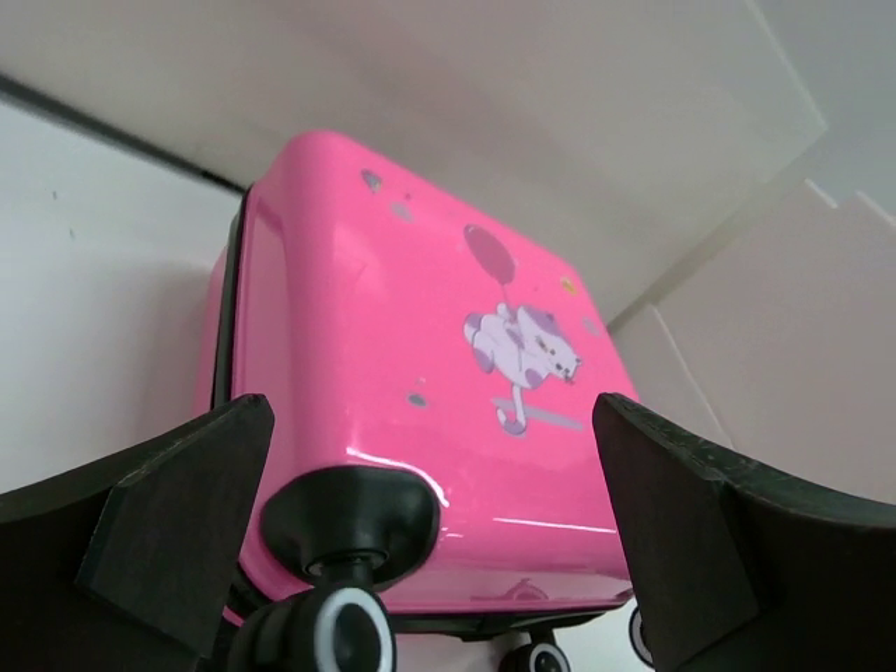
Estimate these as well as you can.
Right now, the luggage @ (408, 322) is twenty-three centimetres from the gripper tips.
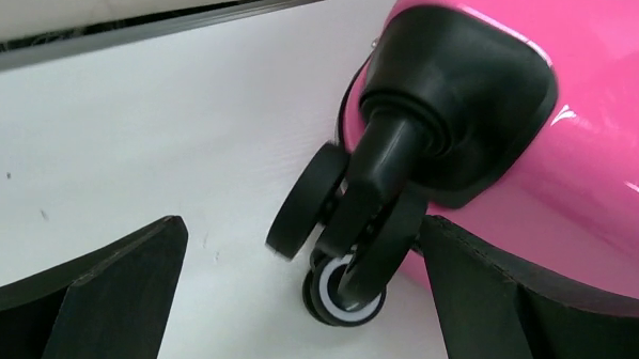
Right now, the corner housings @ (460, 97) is eight centimetres from the gripper tips.
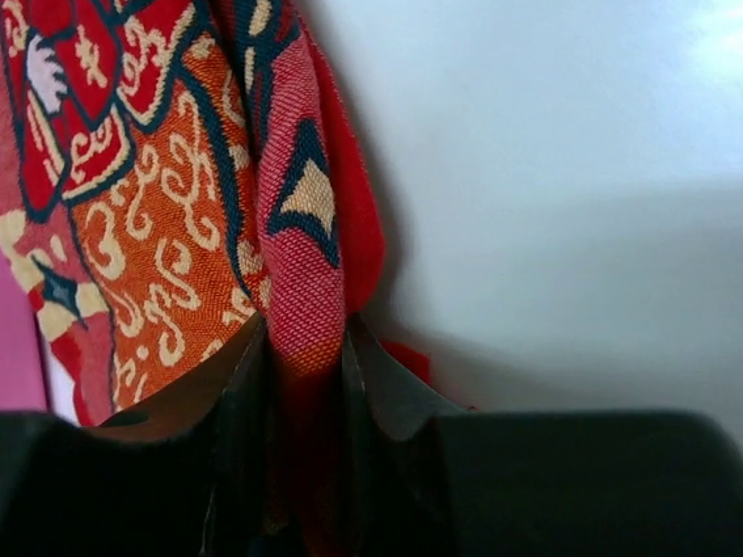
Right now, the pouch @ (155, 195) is six centimetres from the gripper tips.
